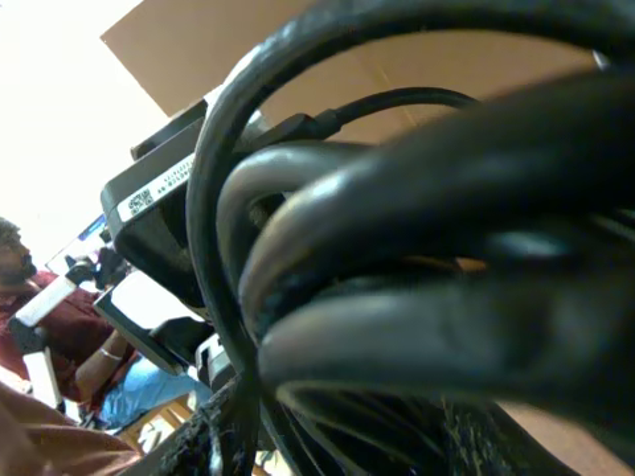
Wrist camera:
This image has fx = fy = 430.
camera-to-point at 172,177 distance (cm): 11
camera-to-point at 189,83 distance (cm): 87
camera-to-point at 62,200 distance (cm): 255
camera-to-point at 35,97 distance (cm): 235
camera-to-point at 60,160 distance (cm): 247
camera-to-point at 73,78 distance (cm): 232
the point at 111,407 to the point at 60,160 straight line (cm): 150
